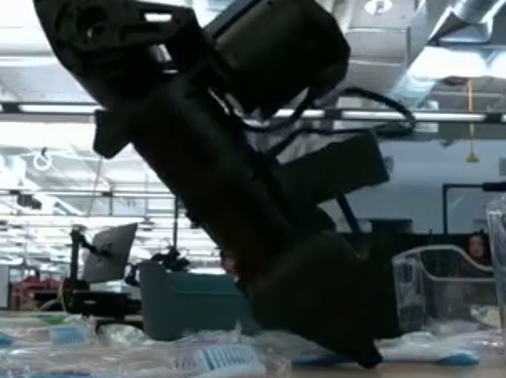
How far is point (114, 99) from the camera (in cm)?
34.2
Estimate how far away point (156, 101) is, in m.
0.30
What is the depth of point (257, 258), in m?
0.32
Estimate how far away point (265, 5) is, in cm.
30.8
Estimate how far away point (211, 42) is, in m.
0.31
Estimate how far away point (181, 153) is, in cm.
30.6
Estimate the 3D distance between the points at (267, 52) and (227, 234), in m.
0.10
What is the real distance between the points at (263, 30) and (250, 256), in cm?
12.6
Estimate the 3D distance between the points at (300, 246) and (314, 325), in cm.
8.4
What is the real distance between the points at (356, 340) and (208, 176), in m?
0.13
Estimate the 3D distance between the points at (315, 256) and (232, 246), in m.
0.08
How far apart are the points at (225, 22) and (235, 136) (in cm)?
7.2
